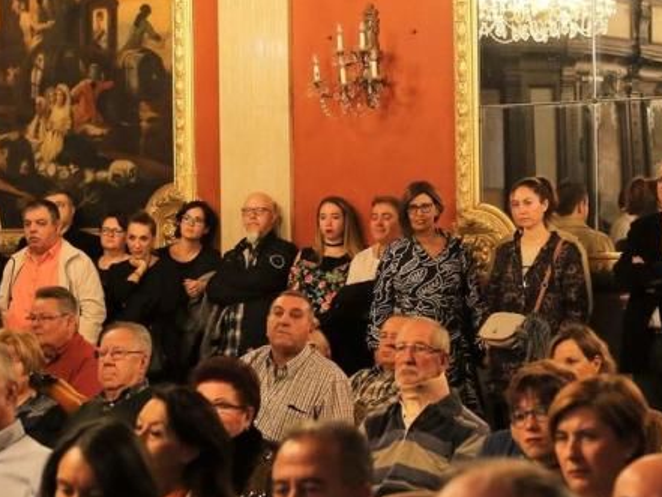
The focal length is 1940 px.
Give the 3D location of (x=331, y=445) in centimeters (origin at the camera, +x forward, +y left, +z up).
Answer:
(366, 0, -37)

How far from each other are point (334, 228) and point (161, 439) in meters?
5.58

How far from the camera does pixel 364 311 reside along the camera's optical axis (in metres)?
9.72

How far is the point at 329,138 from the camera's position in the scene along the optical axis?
427 inches

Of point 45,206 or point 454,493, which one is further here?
point 45,206

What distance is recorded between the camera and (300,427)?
3.85m

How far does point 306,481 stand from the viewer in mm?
3609

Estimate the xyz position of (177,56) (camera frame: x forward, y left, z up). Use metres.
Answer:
(11.35, 0.90, 1.13)

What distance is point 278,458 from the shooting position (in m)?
3.70

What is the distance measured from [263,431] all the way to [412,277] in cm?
176

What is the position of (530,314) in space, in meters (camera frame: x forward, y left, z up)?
(9.38, -0.96, -0.32)

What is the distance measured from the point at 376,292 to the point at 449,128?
4.29ft

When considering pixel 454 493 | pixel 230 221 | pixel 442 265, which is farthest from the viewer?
pixel 230 221

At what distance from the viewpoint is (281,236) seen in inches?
431

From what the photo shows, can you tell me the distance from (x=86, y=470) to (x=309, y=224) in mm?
7104

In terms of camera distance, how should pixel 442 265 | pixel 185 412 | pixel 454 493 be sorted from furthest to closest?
pixel 442 265 > pixel 185 412 > pixel 454 493

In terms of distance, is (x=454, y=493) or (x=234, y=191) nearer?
(x=454, y=493)

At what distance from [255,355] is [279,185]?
9.20 feet

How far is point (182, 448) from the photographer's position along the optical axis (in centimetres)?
472

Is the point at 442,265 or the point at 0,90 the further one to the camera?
the point at 0,90

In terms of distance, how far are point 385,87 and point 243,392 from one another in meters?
4.98

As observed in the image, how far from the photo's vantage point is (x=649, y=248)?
933 centimetres

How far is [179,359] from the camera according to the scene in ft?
33.9
